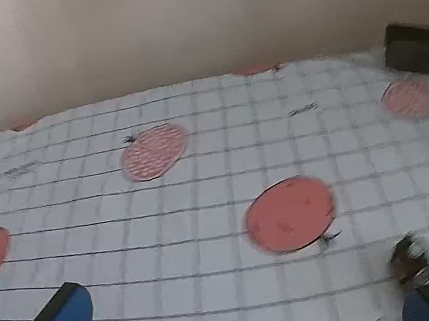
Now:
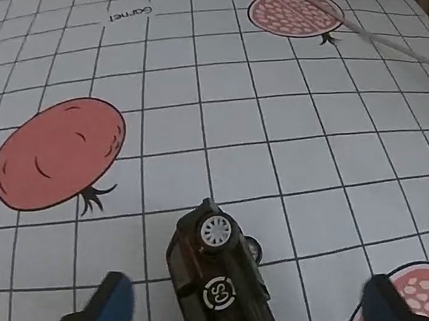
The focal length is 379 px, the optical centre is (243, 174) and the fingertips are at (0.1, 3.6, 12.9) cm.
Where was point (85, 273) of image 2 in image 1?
[334, 284]
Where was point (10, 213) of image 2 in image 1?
[270, 256]
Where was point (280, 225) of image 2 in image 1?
out of view
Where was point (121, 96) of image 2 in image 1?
[323, 174]
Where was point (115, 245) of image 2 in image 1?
[350, 266]
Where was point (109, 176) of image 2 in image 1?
[334, 226]
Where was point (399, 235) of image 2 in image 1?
out of view
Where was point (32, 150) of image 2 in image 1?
[273, 214]
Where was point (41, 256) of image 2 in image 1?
[302, 279]
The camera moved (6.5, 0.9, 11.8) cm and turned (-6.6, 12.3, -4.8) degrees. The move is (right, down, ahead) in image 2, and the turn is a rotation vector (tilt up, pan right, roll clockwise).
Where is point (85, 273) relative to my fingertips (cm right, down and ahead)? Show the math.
Match in image 1: (334, 284)
Lens distortion: too large to triangulate
Estimated depth ≈ 13.7 cm
Right of the camera ≈ -6.2 cm
Down from the camera ≈ 3.9 cm
From the fingertips = (right, down, depth) − fingertips = (-6.2, 3.9, 13.7) − (0.1, 3.6, 12.9) = (-6.3, 0.3, 0.8) cm
Between the fingers? no
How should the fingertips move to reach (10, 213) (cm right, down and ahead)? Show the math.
Match in image 1: (270, 256)
Lens distortion: too large to triangulate
Estimated depth ≈ 14.8 cm
Right of the camera ≈ -10.6 cm
Down from the camera ≈ 1.8 cm
From the fingertips = (right, down, depth) − fingertips = (-10.6, 1.8, 14.8) − (0.1, 3.6, 12.9) = (-10.7, -1.8, 1.9) cm
Between the fingers? no
